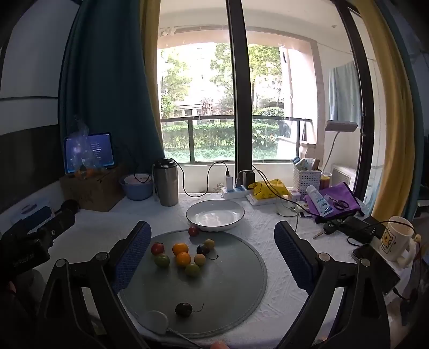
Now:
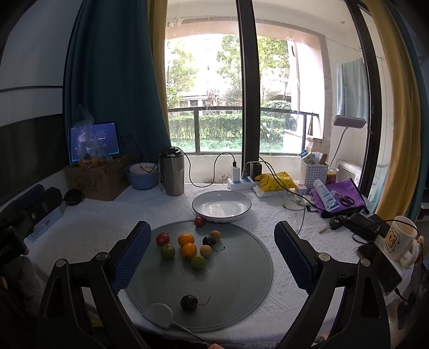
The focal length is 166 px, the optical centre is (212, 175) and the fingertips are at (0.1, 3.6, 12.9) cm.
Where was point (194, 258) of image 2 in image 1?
[188, 266]
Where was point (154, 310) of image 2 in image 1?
[149, 317]
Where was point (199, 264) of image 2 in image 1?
[193, 272]
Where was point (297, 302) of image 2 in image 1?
[292, 307]
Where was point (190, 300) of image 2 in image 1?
[184, 307]
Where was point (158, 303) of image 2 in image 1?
[154, 310]
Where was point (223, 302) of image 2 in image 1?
[218, 309]
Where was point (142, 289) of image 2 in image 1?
[137, 297]
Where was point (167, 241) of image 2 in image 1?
[161, 250]
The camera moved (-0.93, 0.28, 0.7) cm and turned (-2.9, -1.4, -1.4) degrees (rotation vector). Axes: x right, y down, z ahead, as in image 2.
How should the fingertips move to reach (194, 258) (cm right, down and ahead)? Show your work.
Match in image 1: (188, 266)
Lens distortion: too large to triangulate
Estimated depth ~ 29.1 cm
Right of the camera ~ -3.5 cm
Down from the camera ~ 16.0 cm
Offset = (right, down, depth) - fingertips = (-3.5, 16.0, 29.1) - (0.1, 3.6, 12.9) = (-3.6, 12.4, 16.2) cm
Is that point where the fingertips would close? no
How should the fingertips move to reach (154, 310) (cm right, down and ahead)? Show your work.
Match in image 1: (149, 317)
Lens distortion: too large to triangulate
Estimated depth ~ 18.6 cm
Right of the camera ~ -9.3 cm
Down from the camera ~ 21.4 cm
Offset = (right, down, depth) - fingertips = (-9.3, 21.4, 18.6) - (0.1, 3.6, 12.9) = (-9.4, 17.8, 5.7) cm
Is that point where the fingertips would close? no
